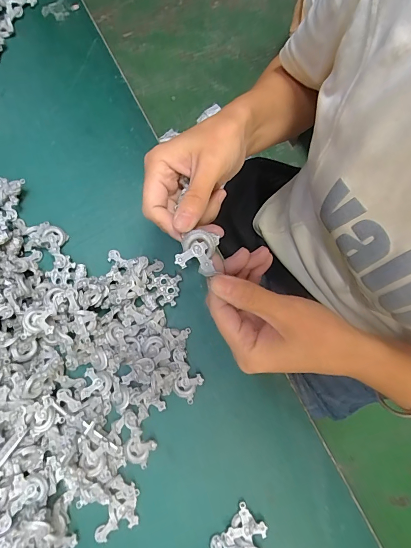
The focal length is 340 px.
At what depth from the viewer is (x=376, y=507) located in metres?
0.975

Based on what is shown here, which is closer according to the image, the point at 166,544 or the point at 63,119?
the point at 166,544

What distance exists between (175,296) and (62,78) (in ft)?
0.988

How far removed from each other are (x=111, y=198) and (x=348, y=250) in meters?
0.246

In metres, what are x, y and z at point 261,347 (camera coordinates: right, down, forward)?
(0.036, 0.047, 0.221)

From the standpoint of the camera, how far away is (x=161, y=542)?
1.033ft

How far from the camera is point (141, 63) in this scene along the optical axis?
1233 mm

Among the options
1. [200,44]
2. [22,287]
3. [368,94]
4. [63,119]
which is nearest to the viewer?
[368,94]

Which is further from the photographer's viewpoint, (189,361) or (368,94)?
(189,361)

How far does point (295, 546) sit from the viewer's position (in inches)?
12.59

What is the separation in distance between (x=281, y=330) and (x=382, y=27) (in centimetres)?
20.8

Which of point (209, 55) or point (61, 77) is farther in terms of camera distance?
point (209, 55)

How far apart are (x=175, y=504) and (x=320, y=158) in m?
0.332

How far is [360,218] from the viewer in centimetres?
26.3

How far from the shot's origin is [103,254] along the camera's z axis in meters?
0.353

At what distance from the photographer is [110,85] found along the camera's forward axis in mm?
383

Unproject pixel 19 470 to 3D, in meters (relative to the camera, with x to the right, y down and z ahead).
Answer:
(-0.159, 0.167, 0.294)

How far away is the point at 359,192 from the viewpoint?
0.255 meters

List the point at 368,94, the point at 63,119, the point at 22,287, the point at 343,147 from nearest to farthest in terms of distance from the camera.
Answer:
the point at 368,94, the point at 343,147, the point at 22,287, the point at 63,119

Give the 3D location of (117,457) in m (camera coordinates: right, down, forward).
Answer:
(-0.080, 0.166, 0.316)

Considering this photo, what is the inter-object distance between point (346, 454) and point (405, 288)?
0.898 m

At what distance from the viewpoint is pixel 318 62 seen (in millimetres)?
286

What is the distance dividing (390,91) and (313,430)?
11.58 inches
